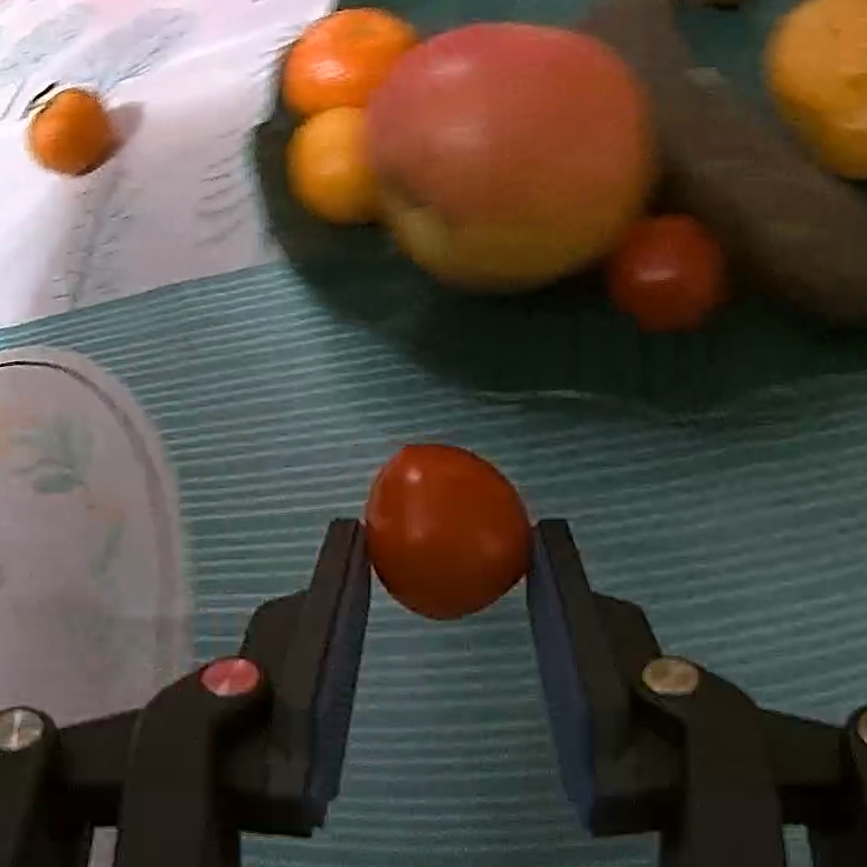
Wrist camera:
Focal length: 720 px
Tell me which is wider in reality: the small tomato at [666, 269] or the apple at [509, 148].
the apple
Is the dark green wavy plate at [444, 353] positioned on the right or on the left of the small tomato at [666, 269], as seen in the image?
left
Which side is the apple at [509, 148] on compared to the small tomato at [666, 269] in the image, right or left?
left
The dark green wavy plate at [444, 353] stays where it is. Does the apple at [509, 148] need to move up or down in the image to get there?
down
